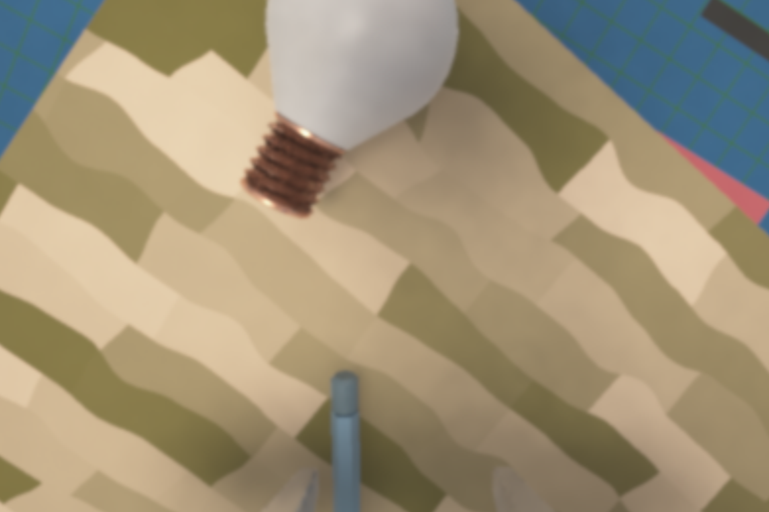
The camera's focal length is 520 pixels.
> Compute the displacement from the fingertips to the bulb at x=347, y=54 in the end-effector frame. Answer in cm. No need to be exact.
left 1 cm, then up 10 cm, then back 3 cm
> Tell me the sideways offset of point x=215, y=6 relative to the end effector. Answer in cm. No need to be exact.
left 4 cm
> Should the TCP slide left or right to align with the pencil at x=347, y=483?
left
